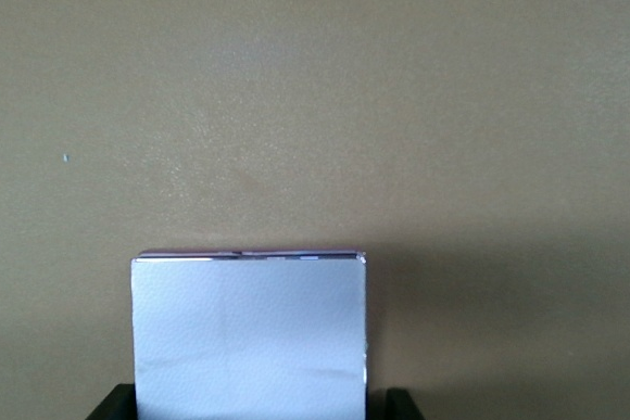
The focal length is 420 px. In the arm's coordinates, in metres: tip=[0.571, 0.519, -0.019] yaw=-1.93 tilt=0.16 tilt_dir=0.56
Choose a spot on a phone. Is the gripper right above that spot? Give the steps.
Phone: pixel (248, 361)
Where the gripper would land: (267, 397)
Offset right in the image: about 0.000 m
Offset up in the image: about 0.025 m
Image right, in the arm's axes = (cos(yaw), sin(yaw)) = (cos(-1.93), sin(-1.93)) = (-0.352, -0.936)
Image up, in the arm's axes = (-sin(yaw), cos(yaw)) = (0.936, -0.352)
Move = offset right * image right + offset up * image up = 0.000 * (-0.352, -0.936) + 0.025 * (0.936, -0.352) = (0.023, -0.009) m
Target = tip + move = (0.571, 0.519) + (0.023, -0.009) = (0.594, 0.510) m
Distance to move = sqrt(0.023^2 + (-0.009)^2) = 0.025 m
Lined up (within 0.02 m)? 0.025 >= 0.02, so no
